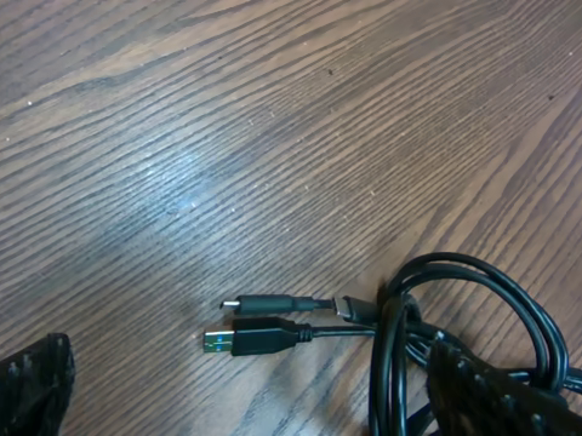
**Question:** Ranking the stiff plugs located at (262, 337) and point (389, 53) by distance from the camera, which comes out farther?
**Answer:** point (389, 53)

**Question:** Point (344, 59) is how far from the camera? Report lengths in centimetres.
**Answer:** 23.0

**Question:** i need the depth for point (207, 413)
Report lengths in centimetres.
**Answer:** 17.5

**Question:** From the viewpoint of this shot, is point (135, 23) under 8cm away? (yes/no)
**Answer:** no

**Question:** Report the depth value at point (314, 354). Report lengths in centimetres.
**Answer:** 19.6

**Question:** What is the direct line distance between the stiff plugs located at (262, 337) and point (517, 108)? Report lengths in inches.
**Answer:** 8.8

